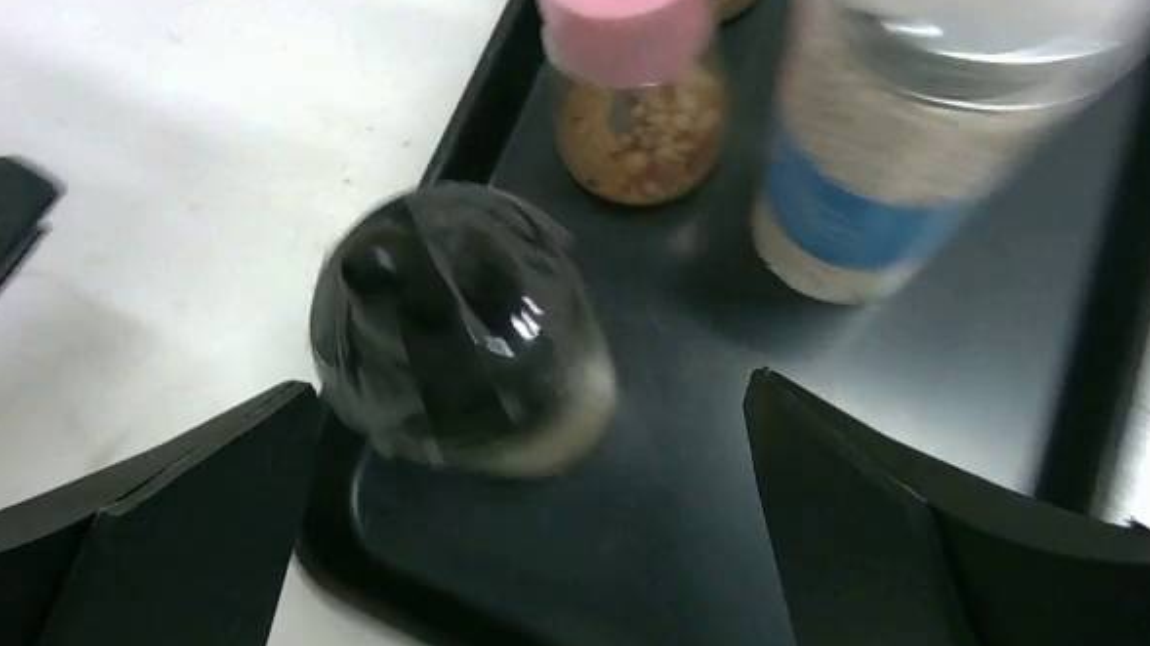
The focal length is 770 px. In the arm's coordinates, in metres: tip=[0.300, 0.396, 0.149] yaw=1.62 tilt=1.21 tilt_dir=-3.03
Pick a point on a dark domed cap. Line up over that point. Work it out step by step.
Dark domed cap: at (459, 332)
Spot straight below the gripper: (555, 420)
Error right in the image ≈ -0.015 m
Error up in the image ≈ 0.015 m
Image right, in the arm's axes = (cos(yaw), sin(yaw)) = (cos(1.62), sin(1.62)) = (-0.049, 0.999)
Image up, in the arm's axes = (-sin(yaw), cos(yaw)) = (-0.999, -0.049)
Move = error right · image right + error up · image up = -0.015 · (-0.049, 0.999) + 0.015 · (-0.999, -0.049) = (-0.014, -0.016) m
New position = tip + move = (0.300, 0.396) + (-0.014, -0.016) = (0.286, 0.380) m
Distance to move = √((-0.014)² + (-0.016)²) = 0.021 m
Lined up to begin with (within 0.02 m)? 0.021 ≥ 0.02, so no
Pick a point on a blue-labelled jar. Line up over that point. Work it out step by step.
Blue-labelled jar: at (904, 77)
Spot straight below the gripper: (555, 420)
Error right in the image ≈ 0.074 m
Error up in the image ≈ 0.050 m
Image right, in the arm's axes = (cos(yaw), sin(yaw)) = (cos(1.62), sin(1.62)) = (-0.049, 0.999)
Image up, in the arm's axes = (-sin(yaw), cos(yaw)) = (-0.999, -0.049)
Move = error right · image right + error up · image up = 0.074 · (-0.049, 0.999) + 0.050 · (-0.999, -0.049) = (-0.054, 0.071) m
New position = tip + move = (0.300, 0.396) + (-0.054, 0.071) = (0.246, 0.467) m
Distance to move = √((-0.054)² + 0.071²) = 0.089 m
Lined up to begin with (within 0.02 m)? 0.089 ≥ 0.02, so no
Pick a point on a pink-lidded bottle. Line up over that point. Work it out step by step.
Pink-lidded bottle: at (625, 36)
Spot straight below the gripper: (555, 420)
Error right in the image ≈ 0.022 m
Error up in the image ≈ 0.095 m
Image right, in the arm's axes = (cos(yaw), sin(yaw)) = (cos(1.62), sin(1.62)) = (-0.049, 0.999)
Image up, in the arm's axes = (-sin(yaw), cos(yaw)) = (-0.999, -0.049)
Move = error right · image right + error up · image up = 0.022 · (-0.049, 0.999) + 0.095 · (-0.999, -0.049) = (-0.096, 0.017) m
New position = tip + move = (0.300, 0.396) + (-0.096, 0.017) = (0.204, 0.413) m
Distance to move = √((-0.096)² + 0.017²) = 0.097 m
Lined up to begin with (within 0.02 m)? 0.097 ≥ 0.02, so no
